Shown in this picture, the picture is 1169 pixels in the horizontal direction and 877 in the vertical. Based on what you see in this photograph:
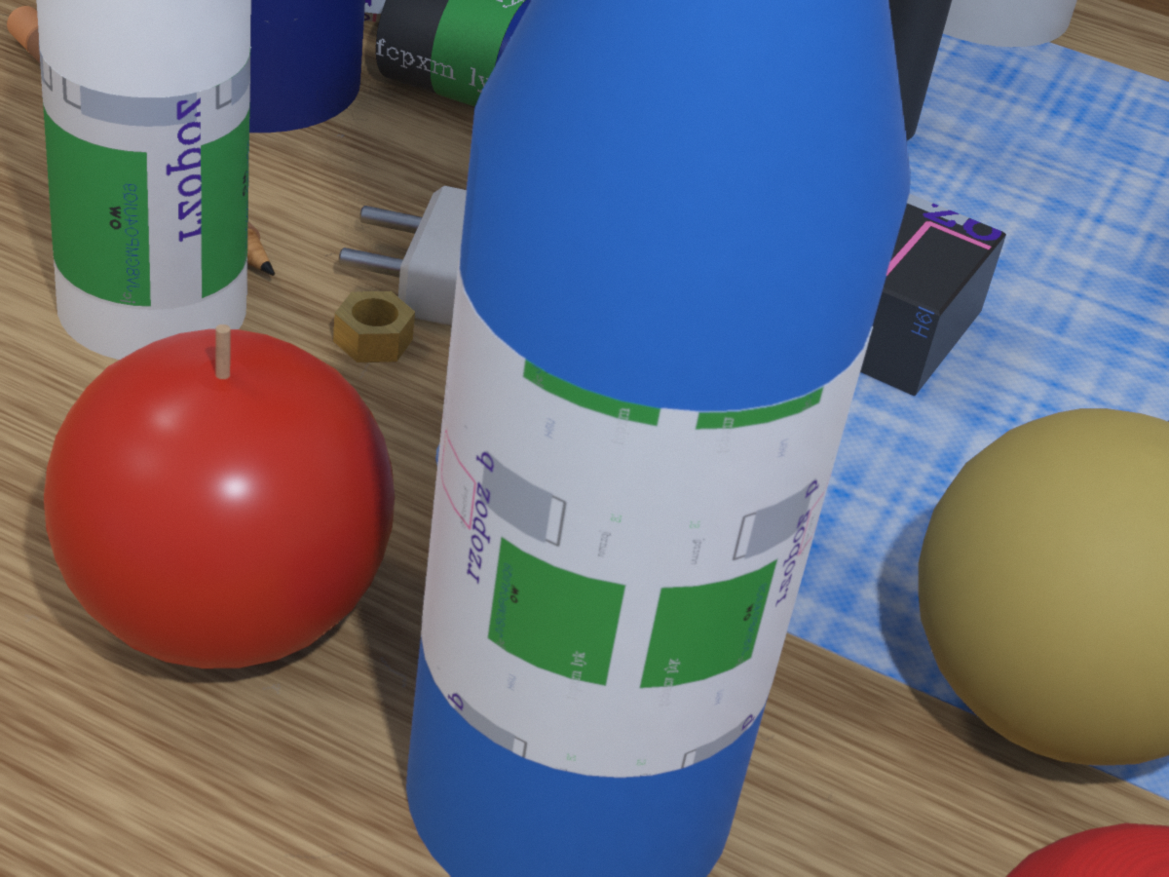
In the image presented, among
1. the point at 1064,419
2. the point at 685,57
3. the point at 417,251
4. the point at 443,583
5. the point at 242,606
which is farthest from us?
the point at 417,251

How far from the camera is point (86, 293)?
0.413m

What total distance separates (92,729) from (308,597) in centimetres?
4.9

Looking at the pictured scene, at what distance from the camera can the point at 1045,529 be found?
0.328m

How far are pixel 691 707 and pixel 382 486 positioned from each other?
0.081m

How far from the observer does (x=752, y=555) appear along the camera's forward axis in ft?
0.893

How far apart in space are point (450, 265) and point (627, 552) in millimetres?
185

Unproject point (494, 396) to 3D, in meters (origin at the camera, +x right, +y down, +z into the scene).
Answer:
(-0.012, -0.006, 0.261)

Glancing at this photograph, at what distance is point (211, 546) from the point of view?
12.56 inches

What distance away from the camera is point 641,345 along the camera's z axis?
0.795 ft

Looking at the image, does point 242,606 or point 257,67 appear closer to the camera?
point 242,606

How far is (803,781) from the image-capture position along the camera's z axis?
13.91 inches

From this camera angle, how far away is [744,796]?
1.144 ft

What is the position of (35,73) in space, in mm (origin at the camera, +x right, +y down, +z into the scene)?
(-148, -98, 508)

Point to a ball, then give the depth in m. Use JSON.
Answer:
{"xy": [1058, 586], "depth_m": 0.325}

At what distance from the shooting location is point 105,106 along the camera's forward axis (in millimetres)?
380

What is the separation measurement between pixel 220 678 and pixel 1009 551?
147 mm

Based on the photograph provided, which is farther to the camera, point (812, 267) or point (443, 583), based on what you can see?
point (443, 583)
